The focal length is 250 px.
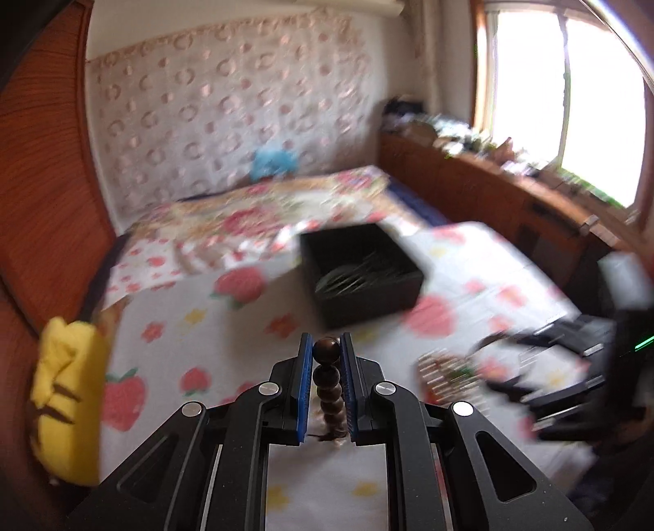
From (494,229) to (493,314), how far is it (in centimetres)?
123.8

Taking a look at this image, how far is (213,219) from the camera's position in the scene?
1090mm

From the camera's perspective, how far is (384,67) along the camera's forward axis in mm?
1595

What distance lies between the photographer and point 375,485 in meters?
0.149

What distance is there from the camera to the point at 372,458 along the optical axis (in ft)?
0.551

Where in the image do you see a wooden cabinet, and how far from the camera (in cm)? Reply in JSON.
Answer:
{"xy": [511, 204], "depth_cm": 105.2}

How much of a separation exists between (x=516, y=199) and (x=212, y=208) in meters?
1.609

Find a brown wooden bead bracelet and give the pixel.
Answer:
(329, 384)

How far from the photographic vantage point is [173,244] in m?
0.889

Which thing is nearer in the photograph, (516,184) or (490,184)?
(516,184)

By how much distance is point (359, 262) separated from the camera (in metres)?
0.356

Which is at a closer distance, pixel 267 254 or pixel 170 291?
pixel 170 291

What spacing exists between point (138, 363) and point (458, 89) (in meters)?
2.370

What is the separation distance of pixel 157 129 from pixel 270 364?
2048mm

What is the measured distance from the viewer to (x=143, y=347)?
0.244 meters

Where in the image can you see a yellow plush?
[66,392]

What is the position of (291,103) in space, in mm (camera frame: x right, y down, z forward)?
(-281, -1377, 1632)

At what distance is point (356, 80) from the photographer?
161.0cm

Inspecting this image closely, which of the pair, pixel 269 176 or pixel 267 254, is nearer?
pixel 267 254

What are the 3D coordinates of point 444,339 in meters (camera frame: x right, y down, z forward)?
(0.134, 0.071, 0.260)
